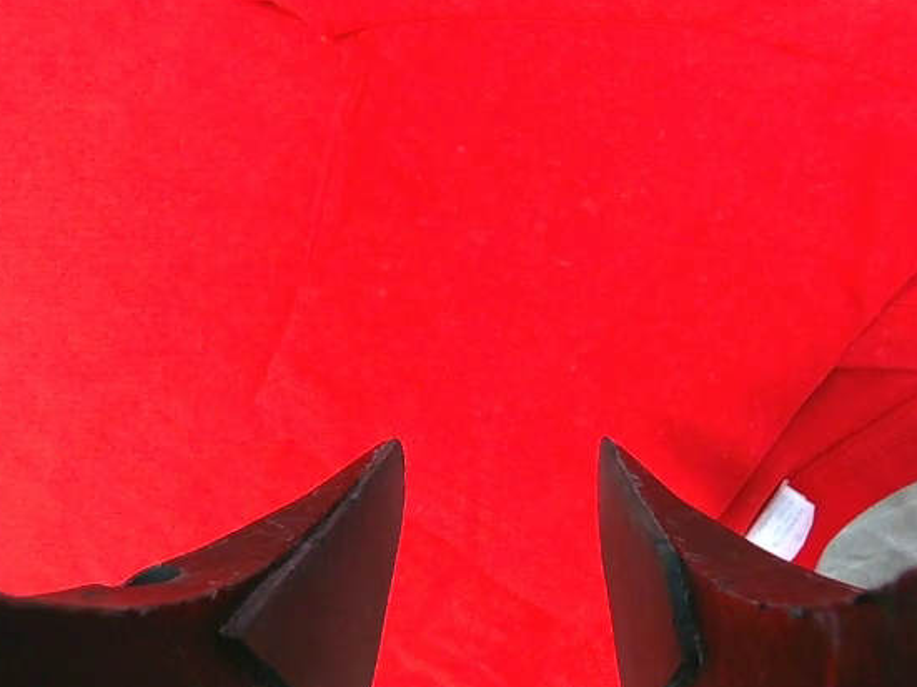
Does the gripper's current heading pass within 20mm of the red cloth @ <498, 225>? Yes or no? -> yes
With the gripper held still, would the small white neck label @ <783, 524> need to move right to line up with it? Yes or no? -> no
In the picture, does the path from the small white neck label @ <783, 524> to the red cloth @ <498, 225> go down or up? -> up
